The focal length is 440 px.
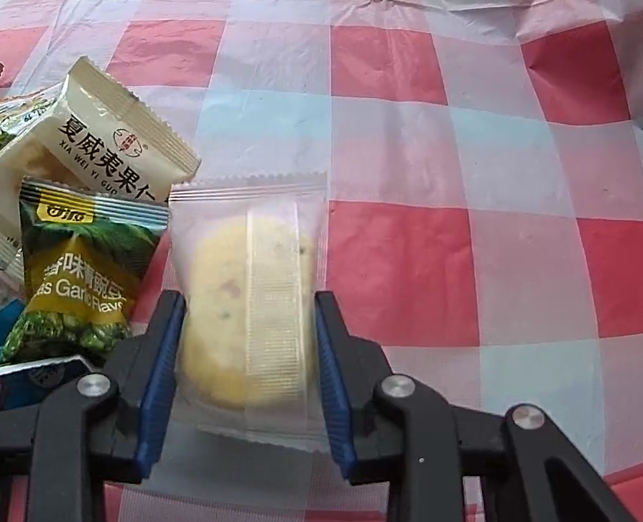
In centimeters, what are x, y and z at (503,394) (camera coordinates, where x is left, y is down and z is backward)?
(-6.5, 4.8, -14.2)

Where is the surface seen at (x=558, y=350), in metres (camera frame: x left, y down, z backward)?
(-0.091, 0.037, -0.150)

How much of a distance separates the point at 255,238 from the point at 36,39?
0.202 meters

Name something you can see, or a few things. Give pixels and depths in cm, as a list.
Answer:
- green pea packet (80, 274): 11.5 cm
- yellow cookie (245, 304): 11.3 cm

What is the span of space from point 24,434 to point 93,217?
80 millimetres

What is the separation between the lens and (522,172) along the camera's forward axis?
7.14 inches

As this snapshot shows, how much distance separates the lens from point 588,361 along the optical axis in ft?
0.488

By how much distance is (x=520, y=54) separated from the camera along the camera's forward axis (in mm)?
214

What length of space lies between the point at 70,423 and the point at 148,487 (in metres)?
0.069

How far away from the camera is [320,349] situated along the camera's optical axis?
105 mm

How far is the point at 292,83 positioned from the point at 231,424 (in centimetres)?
14.8

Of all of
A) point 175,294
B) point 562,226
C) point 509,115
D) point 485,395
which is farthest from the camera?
point 509,115

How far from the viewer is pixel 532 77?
209 mm

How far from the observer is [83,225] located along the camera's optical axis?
4.79 inches

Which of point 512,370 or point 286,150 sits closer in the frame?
point 512,370

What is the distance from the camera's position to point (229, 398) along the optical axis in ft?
0.356

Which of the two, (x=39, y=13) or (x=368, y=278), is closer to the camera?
(x=368, y=278)

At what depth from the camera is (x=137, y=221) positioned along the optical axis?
0.444 feet
